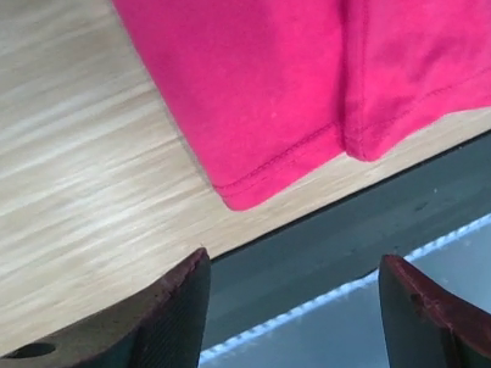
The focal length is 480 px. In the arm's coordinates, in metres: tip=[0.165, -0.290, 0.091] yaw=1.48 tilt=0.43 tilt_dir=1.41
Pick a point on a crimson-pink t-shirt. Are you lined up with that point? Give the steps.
Crimson-pink t-shirt: at (302, 35)
Spot straight below the gripper: (220, 113)
Gap right in the image ~ 0.037 m
Gap up in the image ~ 0.025 m
Image right, in the arm's axes = (cos(yaw), sin(yaw)) = (cos(1.48), sin(1.48)) = (0.091, 0.996)
Image up, in the arm's axes = (-sin(yaw), cos(yaw)) = (-0.996, 0.091)
Move = gap right * image right + gap up * image up = 0.037 * (0.091, 0.996) + 0.025 * (-0.996, 0.091) = (-0.022, 0.039) m
New position = tip + move = (0.165, -0.290) + (-0.022, 0.039) = (0.143, -0.251) m
Length of the move = sqrt((-0.022)**2 + 0.039**2) = 0.045 m
Lined up (within 0.02 m)? 0.045 >= 0.02, so no
